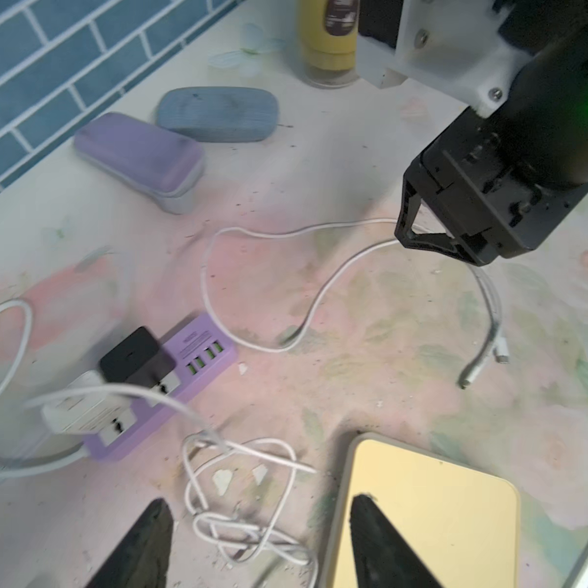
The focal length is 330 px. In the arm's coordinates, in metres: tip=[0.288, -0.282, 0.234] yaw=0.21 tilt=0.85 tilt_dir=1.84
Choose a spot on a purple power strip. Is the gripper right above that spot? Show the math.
Purple power strip: pixel (197, 337)
Going straight down, the gripper lands at: (275, 470)
Error right in the image ≈ -0.073 m
Error up in the image ≈ 0.110 m
Image right, in the arm's axes = (cos(yaw), sin(yaw)) = (cos(0.21), sin(0.21)) = (0.978, 0.208)
Image up, in the arm's axes = (-sin(yaw), cos(yaw)) = (-0.208, 0.978)
Move = error right · image right + error up · image up = -0.073 · (0.978, 0.208) + 0.110 · (-0.208, 0.978) = (-0.094, 0.092) m
Goal = tip + move = (0.288, -0.282) + (-0.094, 0.092) = (0.194, -0.190) m
Distance to move = √((-0.094)² + 0.092²) = 0.132 m
Lined up (within 0.02 m)? 0.132 ≥ 0.02, so no
